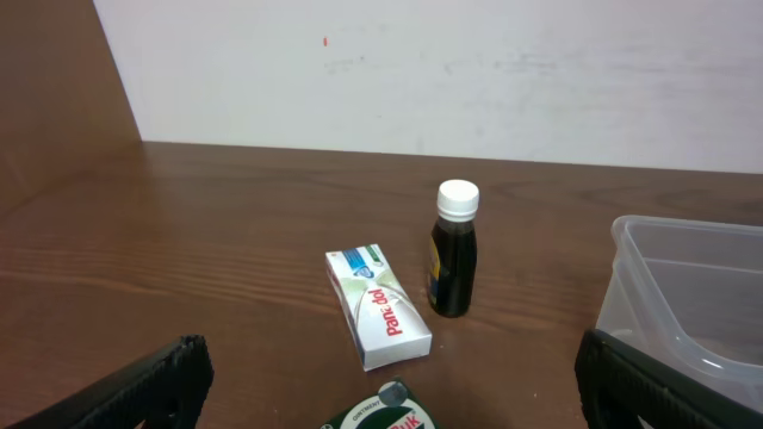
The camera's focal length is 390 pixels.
| forward gap from the fingertips along the gripper's pointing direction to the white Panadol box seen at (388, 328) (inches) | 5.6 |
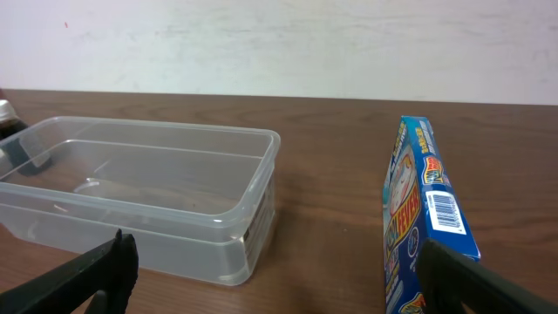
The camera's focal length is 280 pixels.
| forward gap from the fingertips along the gripper's pointing direction to the blue carton seen at (423, 214) (inches) | 2.9 |
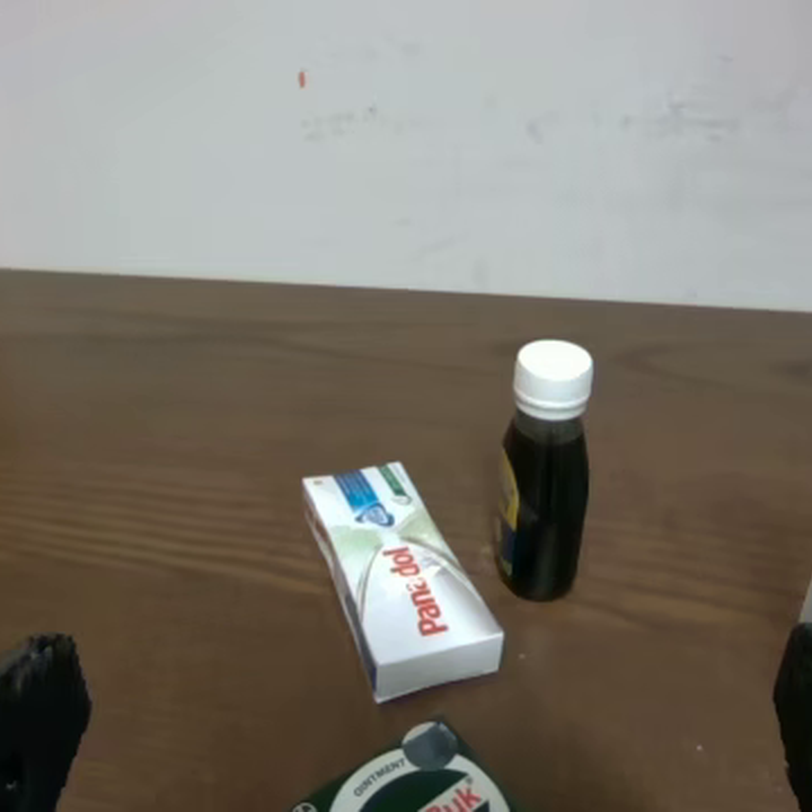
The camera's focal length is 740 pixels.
| forward gap from the fingertips along the gripper's pointing direction to the white Panadol box seen at (425, 630) (inches) | 5.4 |
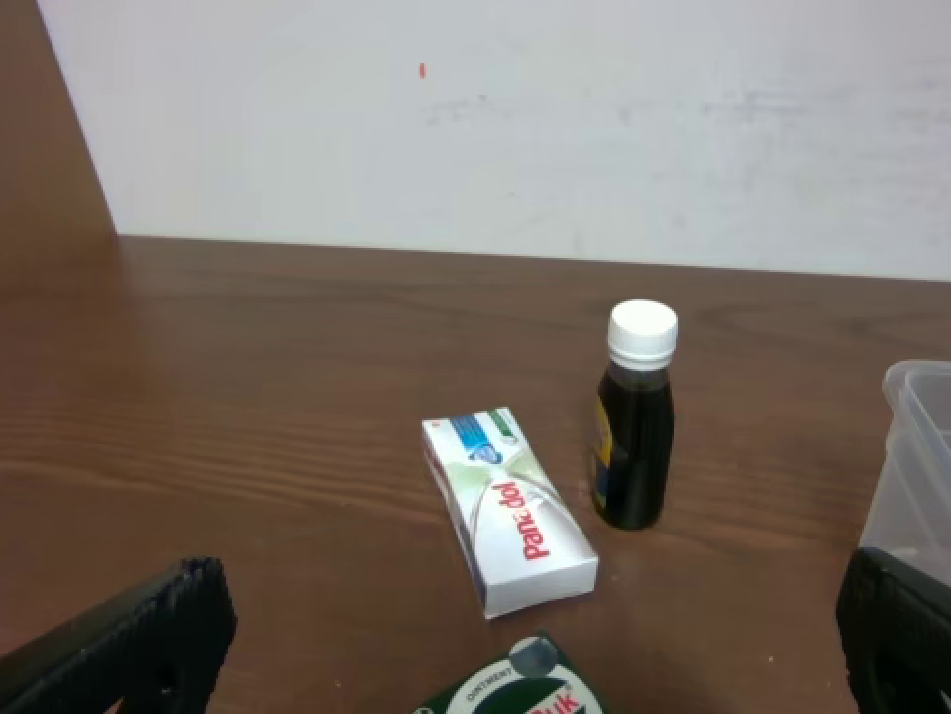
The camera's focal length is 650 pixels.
| forward gap from the fingertips along the gripper's pointing direction to the white cap seen at (644, 320) (inches) | 7.3 |
